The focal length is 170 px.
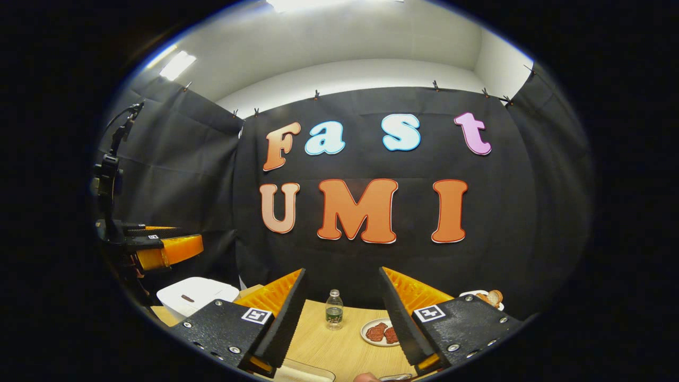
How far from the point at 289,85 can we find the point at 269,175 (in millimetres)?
1403

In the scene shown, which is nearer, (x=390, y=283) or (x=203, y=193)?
(x=390, y=283)

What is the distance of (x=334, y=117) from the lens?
870 millimetres

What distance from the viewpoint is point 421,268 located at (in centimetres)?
60.8

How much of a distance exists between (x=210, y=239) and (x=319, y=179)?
0.975m

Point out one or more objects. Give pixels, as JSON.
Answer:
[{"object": "bench", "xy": [339, 345]}, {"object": "rice cooker", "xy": [197, 297]}]

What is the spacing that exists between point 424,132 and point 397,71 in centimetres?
115.6

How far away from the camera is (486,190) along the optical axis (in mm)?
560

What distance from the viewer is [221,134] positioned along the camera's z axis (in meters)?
1.037

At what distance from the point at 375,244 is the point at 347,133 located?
0.622m

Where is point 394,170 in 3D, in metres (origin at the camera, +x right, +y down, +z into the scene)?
(0.236, -0.121, 0.721)

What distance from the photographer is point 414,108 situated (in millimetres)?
732

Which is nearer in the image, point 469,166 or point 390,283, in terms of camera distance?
point 390,283

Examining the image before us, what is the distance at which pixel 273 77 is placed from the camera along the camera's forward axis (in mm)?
1581

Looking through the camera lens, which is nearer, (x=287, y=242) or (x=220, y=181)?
(x=287, y=242)

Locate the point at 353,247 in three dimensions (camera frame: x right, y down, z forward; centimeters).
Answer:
(5.5, 27.0, 73.7)

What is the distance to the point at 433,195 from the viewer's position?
0.645 m

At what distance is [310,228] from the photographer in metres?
0.825
